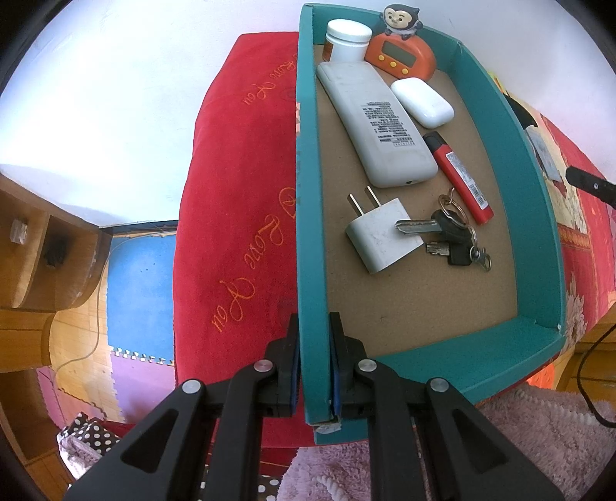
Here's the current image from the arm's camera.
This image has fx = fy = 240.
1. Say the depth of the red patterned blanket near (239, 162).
The camera is 18.9 centimeters from the red patterned blanket near (239, 162).
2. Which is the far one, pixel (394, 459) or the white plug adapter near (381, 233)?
the white plug adapter near (381, 233)
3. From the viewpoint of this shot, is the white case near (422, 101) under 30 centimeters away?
yes
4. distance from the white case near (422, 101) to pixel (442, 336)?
Looks like 19.8 centimeters.
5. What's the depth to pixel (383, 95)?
The depth is 14.7 centimeters.
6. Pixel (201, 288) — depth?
Pixel (201, 288) sits about 16.9 centimeters away.
